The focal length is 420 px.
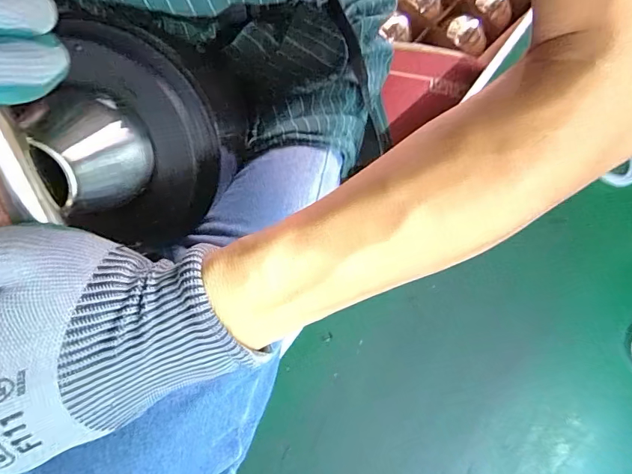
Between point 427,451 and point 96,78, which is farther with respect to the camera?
point 427,451

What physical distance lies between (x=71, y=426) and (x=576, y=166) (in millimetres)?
223

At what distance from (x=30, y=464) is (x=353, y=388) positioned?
24.1 centimetres

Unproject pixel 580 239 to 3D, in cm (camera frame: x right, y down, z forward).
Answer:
(28.0, 0.3, 42.2)

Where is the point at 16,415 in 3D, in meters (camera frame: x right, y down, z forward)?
(-0.106, 0.063, 0.157)

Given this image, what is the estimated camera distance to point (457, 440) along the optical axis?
353 millimetres

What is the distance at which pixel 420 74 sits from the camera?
501 mm

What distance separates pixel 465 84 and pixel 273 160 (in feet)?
0.98

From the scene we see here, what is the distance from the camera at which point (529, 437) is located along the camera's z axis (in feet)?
1.15

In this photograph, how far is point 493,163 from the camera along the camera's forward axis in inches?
6.05

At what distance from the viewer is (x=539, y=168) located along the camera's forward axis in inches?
5.90

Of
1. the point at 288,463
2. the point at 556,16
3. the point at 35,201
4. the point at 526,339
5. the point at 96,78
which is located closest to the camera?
the point at 556,16

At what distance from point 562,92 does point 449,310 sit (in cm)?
27.8

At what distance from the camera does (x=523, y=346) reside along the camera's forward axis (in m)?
0.38

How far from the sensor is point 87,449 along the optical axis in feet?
0.70

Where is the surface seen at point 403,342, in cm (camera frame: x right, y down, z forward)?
(8.2, 9.7, 37.9)

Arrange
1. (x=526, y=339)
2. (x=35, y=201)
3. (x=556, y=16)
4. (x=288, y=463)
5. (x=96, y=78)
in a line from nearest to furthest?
(x=556, y=16) → (x=35, y=201) → (x=96, y=78) → (x=288, y=463) → (x=526, y=339)

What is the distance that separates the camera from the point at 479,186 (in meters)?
0.15

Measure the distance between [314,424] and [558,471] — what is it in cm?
21.3

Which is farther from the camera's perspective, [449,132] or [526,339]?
[526,339]

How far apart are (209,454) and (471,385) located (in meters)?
0.24

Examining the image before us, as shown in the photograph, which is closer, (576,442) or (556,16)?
(556,16)

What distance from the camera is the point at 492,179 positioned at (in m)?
0.15
